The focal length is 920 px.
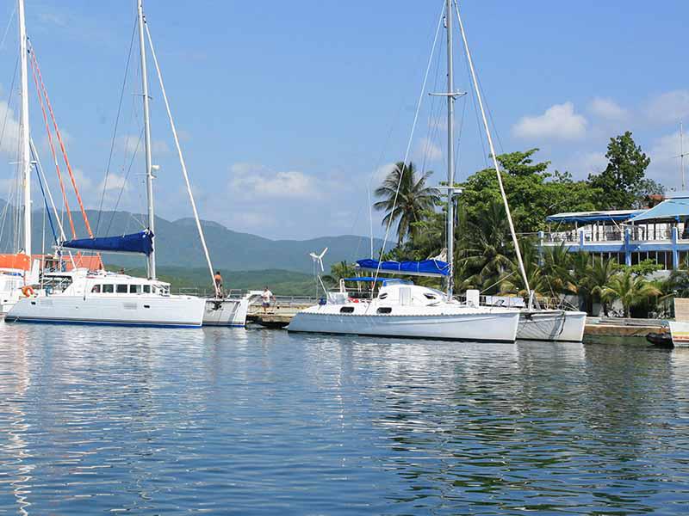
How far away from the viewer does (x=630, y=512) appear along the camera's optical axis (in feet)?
39.3

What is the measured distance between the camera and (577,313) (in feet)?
141

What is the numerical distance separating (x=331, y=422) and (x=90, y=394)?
6636 millimetres

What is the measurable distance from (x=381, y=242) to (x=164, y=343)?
17230 mm

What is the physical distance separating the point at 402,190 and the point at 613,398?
54.3 m

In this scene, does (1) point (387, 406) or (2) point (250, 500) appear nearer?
(2) point (250, 500)

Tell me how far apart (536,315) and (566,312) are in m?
1.45

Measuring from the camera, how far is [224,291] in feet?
172

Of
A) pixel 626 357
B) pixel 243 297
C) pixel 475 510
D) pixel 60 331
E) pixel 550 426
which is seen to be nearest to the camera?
pixel 475 510

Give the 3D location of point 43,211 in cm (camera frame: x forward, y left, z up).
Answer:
(5609, 1840, 287)

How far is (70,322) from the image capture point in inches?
1852

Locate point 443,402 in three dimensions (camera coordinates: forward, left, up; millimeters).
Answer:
(21578, -2319, -3412)

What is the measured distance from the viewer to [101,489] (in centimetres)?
1273

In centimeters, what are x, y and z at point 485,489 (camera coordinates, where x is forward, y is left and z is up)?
(1310, -201, -331)

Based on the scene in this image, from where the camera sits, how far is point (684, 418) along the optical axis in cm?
1975

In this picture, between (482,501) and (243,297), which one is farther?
(243,297)

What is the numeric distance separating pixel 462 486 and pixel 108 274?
3738cm

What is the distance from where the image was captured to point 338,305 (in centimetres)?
4478

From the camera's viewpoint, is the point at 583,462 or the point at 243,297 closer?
the point at 583,462

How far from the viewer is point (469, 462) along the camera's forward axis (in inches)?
586

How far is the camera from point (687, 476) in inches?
555

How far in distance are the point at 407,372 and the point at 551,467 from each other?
1389 centimetres

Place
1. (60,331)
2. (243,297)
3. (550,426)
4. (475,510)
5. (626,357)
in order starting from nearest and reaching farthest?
1. (475,510)
2. (550,426)
3. (626,357)
4. (60,331)
5. (243,297)
